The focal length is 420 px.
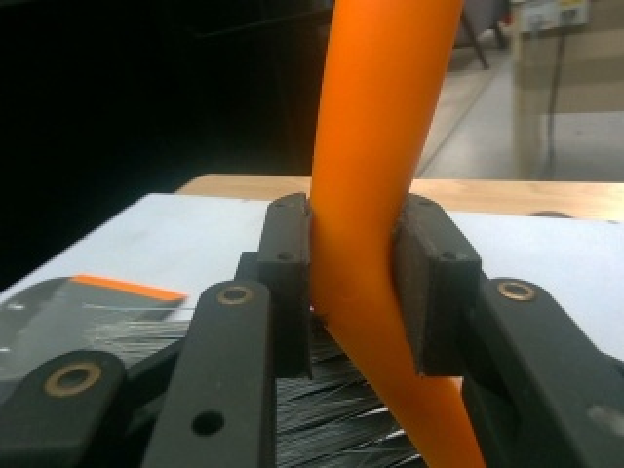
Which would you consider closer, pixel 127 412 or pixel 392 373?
pixel 127 412

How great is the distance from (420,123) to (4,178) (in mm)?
1153

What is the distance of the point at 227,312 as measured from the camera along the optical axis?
68 millimetres

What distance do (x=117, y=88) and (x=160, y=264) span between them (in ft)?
3.07

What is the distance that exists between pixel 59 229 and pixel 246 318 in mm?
1211

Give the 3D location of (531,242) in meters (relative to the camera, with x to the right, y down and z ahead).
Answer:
(0.182, 0.007, 0.347)

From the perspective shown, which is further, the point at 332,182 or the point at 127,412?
the point at 332,182

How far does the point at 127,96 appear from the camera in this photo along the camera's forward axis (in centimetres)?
122.9

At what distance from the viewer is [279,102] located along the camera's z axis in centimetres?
145.3

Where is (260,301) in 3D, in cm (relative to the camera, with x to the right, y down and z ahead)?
(-0.9, 1.1, 7.1)

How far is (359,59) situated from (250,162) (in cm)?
147.4

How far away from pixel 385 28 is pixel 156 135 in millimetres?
1369

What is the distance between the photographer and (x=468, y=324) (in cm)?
7.7

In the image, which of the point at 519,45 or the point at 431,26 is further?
the point at 519,45

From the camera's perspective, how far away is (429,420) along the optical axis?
0.10 meters

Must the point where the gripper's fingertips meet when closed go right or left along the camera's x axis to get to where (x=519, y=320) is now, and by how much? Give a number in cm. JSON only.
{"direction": "right", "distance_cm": 2.1}

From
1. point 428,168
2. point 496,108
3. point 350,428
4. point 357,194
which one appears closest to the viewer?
point 357,194

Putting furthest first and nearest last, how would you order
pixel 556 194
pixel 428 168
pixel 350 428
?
1. pixel 428 168
2. pixel 556 194
3. pixel 350 428

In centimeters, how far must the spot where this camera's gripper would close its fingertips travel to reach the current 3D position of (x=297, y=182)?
49.0

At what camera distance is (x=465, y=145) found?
207.2cm

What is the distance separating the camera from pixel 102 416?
5.3 cm

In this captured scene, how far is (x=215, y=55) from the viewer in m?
1.34

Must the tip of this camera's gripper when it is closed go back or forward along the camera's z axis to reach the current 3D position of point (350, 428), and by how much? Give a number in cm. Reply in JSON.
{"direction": "forward", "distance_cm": 13.5}

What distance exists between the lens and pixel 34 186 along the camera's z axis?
1.03m

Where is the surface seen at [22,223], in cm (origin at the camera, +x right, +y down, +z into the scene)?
(-69.1, -2.6, 101.4)

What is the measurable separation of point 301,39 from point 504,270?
126.0 cm

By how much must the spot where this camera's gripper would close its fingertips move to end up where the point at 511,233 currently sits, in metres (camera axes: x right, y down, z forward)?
(0.163, -0.009, 0.252)
